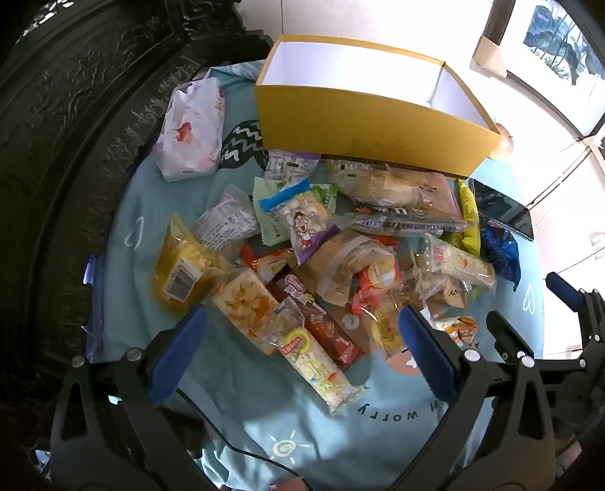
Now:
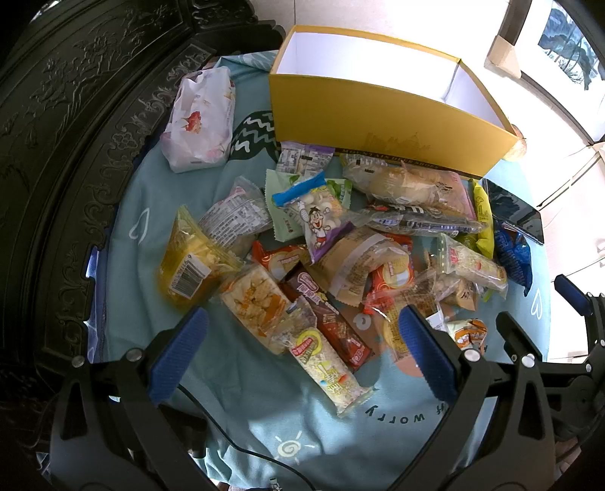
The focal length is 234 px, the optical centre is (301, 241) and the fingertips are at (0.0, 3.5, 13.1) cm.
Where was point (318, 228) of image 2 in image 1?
[303, 232]
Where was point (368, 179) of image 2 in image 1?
[353, 183]
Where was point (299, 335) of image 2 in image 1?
[288, 335]
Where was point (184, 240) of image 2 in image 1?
[177, 245]
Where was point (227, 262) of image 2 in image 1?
[218, 266]
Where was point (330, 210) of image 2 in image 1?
[316, 214]
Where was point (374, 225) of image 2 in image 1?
[358, 227]
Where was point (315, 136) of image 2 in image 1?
[302, 144]
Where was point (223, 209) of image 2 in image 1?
[213, 216]
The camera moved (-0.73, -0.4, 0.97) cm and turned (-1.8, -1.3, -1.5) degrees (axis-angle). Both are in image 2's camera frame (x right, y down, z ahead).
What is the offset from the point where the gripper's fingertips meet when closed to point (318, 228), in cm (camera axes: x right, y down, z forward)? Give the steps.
Same point in image 1: (303, 232)
Lens distortion: small
Without the rotation = (303, 232) rotated by (1.8, 1.3, 1.5) degrees = (309, 225)
Disparity in x = 309 - 318 = -9 px, too small to triangulate
Depth ~ 20.6 cm
Right of the camera = (x - centre x) * depth / focal length = (318 - 301) * 20.6 / 234 = 1.5 cm
Down from the camera = (y - centre y) * depth / focal length = (228 - 241) * 20.6 / 234 = -1.1 cm
Offset = (right, down, depth) - fingertips = (1.5, -1.1, 20.6) - (0.0, 3.5, 13.1) = (1.5, -4.6, 7.5) cm
Would closing now pinch that exact spot? no
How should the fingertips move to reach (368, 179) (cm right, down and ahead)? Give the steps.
Same point in image 1: (353, 183)
Lens distortion: small
Without the rotation = (353, 183) rotated by (1.8, 1.3, 1.5) degrees = (361, 176)
Disparity in x = 361 - 368 = -7 px, too small to triangulate
Depth ~ 23.3 cm
Right of the camera ~ 7.1 cm
Down from the camera ~ -6.5 cm
Offset = (right, down, depth) - fingertips = (7.1, -6.5, 23.3) - (0.0, 3.5, 13.1) = (7.1, -10.0, 10.2) cm
Would closing now pinch that exact spot? no
